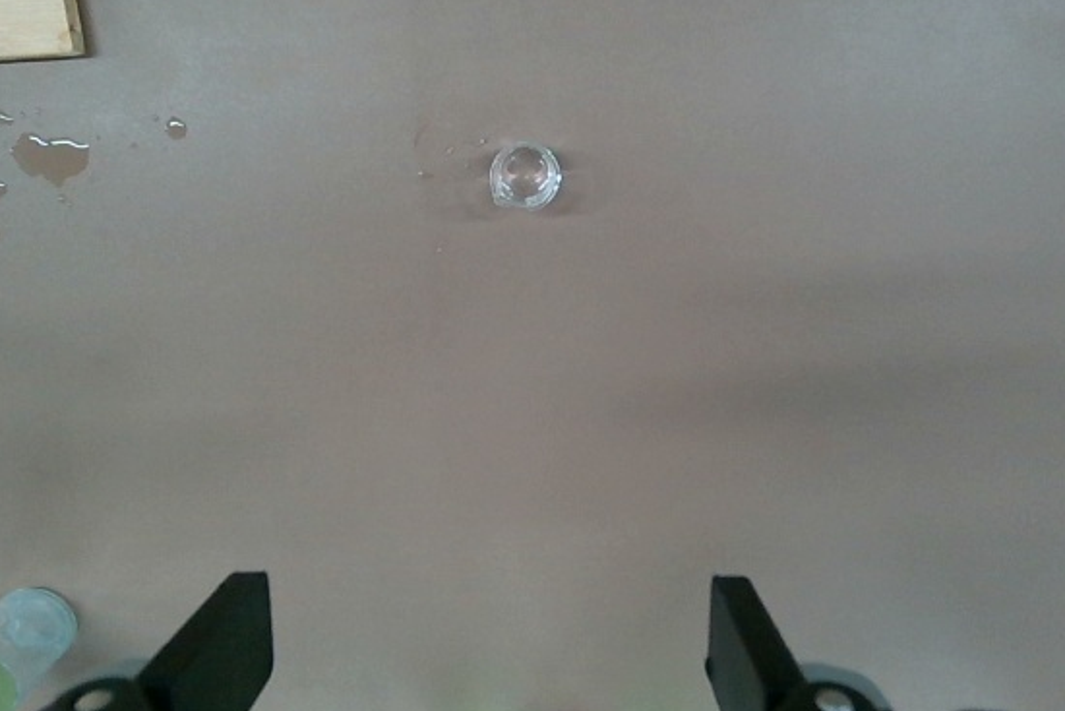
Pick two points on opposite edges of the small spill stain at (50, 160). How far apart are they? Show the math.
Real size ≈ 5.4 cm
Opposite edges: (15, 156), (86, 166)
Size in the image = √((86 − 15)² + (166 − 156)²) = 72 px
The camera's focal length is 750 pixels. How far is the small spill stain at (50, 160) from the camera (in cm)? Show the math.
Depth = focal length × real size / size in the image = 750 × 5.4 / 72 = 56.3 cm
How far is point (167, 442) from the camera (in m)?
0.629
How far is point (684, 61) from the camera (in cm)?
55.8
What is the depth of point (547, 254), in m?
0.593
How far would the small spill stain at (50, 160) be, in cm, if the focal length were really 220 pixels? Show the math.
Depth = focal length × real size / size in the image = 220 × 5.4 / 72 = 16.5 cm
